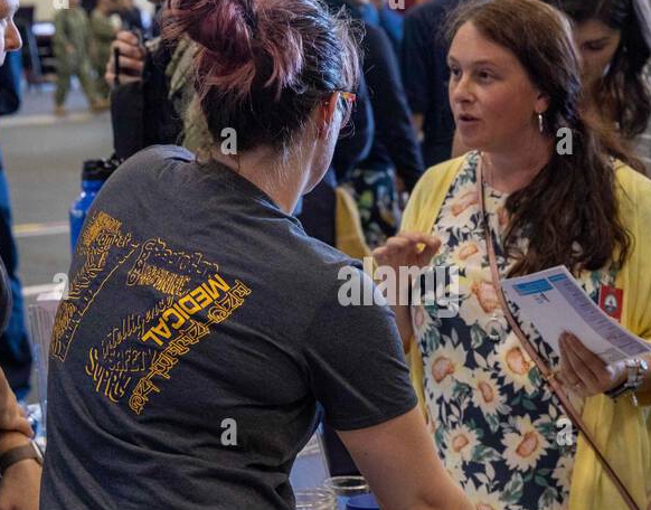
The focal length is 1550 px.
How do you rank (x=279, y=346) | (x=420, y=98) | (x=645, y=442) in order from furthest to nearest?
1. (x=420, y=98)
2. (x=645, y=442)
3. (x=279, y=346)

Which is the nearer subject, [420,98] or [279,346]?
[279,346]

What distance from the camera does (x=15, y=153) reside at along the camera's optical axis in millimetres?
16567

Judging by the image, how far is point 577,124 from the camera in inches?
107

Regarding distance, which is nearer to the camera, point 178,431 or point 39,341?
point 178,431

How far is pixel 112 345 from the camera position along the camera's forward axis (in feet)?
5.51

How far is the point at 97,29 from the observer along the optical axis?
21.7 m

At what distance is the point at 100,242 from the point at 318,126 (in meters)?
0.28

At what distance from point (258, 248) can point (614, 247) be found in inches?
43.8

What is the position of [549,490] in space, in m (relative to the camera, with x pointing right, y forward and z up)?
(0.38, 2.57, -0.39)

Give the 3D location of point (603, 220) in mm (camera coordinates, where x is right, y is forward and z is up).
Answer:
(474, 2630, 58)

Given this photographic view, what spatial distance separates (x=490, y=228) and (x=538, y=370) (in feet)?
0.94

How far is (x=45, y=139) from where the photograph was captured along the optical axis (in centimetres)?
1840

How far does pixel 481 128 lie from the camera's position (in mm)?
2672

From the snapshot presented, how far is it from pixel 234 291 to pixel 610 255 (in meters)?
1.14

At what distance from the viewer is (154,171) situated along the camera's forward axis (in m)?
1.78

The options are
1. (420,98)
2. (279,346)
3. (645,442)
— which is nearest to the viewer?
(279,346)

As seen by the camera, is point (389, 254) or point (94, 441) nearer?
point (94, 441)

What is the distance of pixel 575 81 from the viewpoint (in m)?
2.70

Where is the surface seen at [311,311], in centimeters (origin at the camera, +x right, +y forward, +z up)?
(-1, 165, -6)

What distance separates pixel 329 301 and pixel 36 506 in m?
0.67

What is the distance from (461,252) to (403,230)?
0.40 feet

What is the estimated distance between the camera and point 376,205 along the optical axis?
5351 millimetres
